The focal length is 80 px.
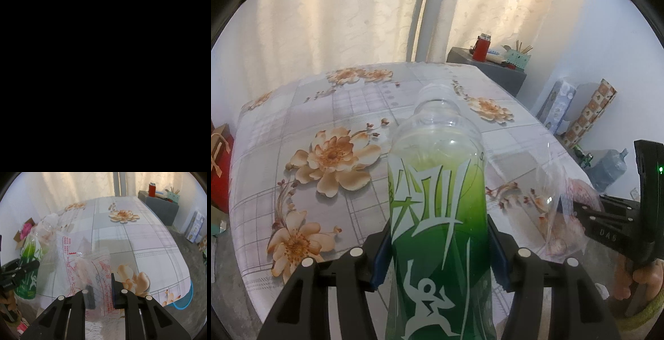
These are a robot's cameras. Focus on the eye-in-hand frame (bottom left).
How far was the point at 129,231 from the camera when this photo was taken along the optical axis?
225 mm

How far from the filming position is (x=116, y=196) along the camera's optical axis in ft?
1.264

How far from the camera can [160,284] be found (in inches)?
5.46

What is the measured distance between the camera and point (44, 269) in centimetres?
18.6

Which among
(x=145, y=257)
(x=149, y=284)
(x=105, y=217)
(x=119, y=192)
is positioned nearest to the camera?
(x=149, y=284)

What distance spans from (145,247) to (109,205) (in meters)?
0.273

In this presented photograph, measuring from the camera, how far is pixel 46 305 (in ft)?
0.428

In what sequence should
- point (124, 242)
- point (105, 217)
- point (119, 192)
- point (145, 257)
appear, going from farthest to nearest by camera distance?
point (119, 192)
point (105, 217)
point (124, 242)
point (145, 257)

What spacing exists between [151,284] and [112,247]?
0.415 feet

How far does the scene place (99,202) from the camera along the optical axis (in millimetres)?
352

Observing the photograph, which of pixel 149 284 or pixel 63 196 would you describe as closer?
pixel 149 284

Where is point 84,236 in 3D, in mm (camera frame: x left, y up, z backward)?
(63, 65, -235)

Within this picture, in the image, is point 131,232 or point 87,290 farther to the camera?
point 131,232

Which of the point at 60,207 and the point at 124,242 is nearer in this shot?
the point at 124,242

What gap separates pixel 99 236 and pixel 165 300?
237mm

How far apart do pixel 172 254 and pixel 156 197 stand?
927 mm

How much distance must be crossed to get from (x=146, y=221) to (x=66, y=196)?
1.127 meters

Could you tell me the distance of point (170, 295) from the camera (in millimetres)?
121

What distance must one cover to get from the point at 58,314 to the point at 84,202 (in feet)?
1.637

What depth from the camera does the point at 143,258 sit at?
17.5 cm

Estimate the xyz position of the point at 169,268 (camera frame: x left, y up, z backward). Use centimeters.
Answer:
(-15.6, -2.6, -15.0)

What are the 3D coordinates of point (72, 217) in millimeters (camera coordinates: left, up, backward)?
(147, 180, -307)

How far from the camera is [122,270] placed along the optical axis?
165 millimetres
